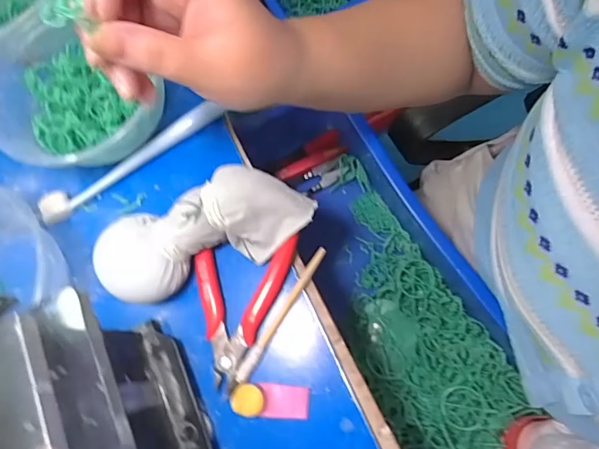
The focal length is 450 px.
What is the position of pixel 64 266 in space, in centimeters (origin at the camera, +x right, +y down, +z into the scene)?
(-18.2, 3.3, 34.5)

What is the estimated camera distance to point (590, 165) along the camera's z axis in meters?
0.218

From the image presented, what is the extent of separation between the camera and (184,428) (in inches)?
11.24

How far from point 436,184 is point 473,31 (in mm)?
239

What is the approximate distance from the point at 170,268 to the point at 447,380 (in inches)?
10.67

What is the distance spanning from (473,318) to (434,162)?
0.240 m

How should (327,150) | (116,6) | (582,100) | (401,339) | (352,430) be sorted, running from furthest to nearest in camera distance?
(327,150) > (401,339) > (352,430) > (582,100) > (116,6)

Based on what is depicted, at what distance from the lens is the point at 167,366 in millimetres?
298

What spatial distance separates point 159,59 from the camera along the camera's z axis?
0.645ft

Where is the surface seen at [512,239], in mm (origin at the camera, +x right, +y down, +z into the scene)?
(128, 9, 269)

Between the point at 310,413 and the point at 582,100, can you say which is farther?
the point at 310,413

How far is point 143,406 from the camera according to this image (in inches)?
10.36

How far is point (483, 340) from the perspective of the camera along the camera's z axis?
40.6 cm

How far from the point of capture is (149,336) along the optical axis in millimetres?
306

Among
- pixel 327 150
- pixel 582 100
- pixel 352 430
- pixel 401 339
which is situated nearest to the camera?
pixel 582 100

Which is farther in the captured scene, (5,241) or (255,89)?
(5,241)

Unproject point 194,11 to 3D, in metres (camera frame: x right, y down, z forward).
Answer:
(-0.047, -0.097, 0.202)

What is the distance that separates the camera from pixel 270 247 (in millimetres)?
311

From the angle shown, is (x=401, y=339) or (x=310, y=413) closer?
(x=310, y=413)

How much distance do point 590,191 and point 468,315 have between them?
0.223 m

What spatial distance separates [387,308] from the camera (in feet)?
1.409

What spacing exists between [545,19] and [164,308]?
0.302 metres

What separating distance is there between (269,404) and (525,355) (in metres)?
0.209
